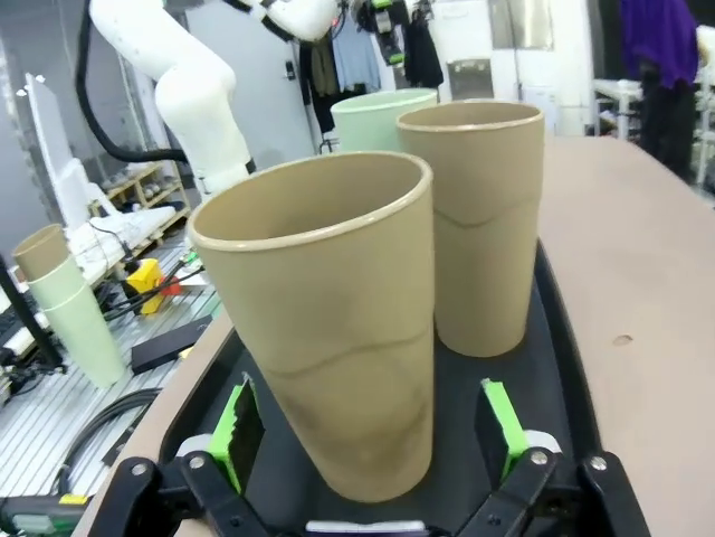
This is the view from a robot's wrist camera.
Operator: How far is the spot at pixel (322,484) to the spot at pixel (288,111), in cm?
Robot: ~415.4 centimetres.
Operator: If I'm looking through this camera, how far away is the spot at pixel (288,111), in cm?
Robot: ~385.9 centimetres.
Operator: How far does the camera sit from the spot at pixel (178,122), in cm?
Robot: ~55.0 centimetres.
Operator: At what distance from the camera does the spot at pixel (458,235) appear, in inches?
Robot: ~8.5 inches.
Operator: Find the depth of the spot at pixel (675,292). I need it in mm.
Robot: ~282 millimetres.
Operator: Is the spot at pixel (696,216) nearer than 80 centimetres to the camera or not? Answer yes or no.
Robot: Yes.
